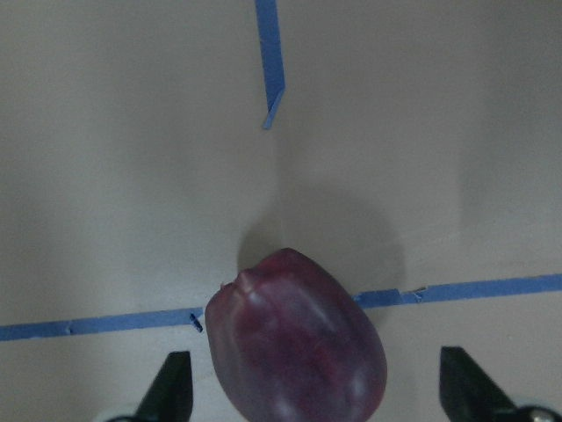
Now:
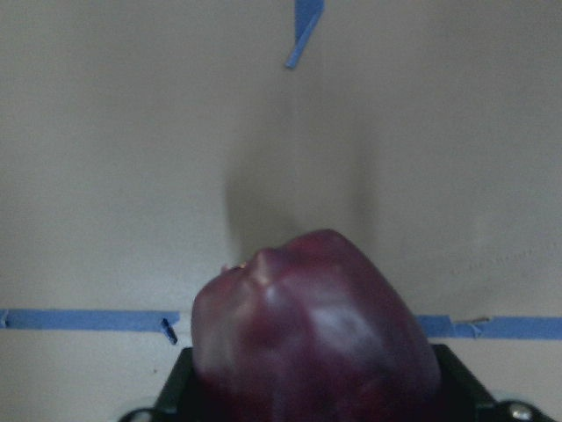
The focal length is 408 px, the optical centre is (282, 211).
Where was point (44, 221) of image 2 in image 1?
[96, 251]
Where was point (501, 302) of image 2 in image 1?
[432, 276]
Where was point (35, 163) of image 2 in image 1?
[87, 209]
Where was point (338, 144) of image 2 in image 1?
[305, 176]
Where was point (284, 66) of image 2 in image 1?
[263, 128]
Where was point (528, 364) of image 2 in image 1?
[457, 318]
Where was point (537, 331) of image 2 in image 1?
[460, 294]
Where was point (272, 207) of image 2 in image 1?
[263, 225]
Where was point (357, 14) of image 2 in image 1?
[309, 88]
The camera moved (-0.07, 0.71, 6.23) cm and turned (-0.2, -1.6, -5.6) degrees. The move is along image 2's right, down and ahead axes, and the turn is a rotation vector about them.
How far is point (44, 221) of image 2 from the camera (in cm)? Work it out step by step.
Same point in image 1: (96, 251)
Lens distortion: small
Corrected for the turn = (96, 251) rotated by (0.2, 1.6, 5.6) degrees = (107, 232)
Parallax in x = 107 - 44 = 63 px
Pixels from centre = 107 - 282 = -175 px
Depth = (focal length × move right - pixels from centre × move ahead) / parallax = (408 × (-0.07) - (-175) × 6.23) / 63 = (-28.56 - (-1090.25)) / 63 = 1061.69 / 63 = 16.9 cm
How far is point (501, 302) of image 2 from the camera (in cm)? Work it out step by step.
Same point in image 1: (432, 276)
Lens distortion: small
Corrected for the turn = (432, 276) rotated by (0.2, 1.6, 5.6) degrees = (438, 290)
Parallax in x = 438 - 501 = -63 px
Pixels from centre = 438 - 282 = 156 px
Depth = (focal length × move right - pixels from centre × move ahead) / parallax = (408 × (-0.07) - 156 × 6.23) / (-63) = (-28.56 - 971.88) / (-63) = -1000.44 / (-63) = 15.9 cm
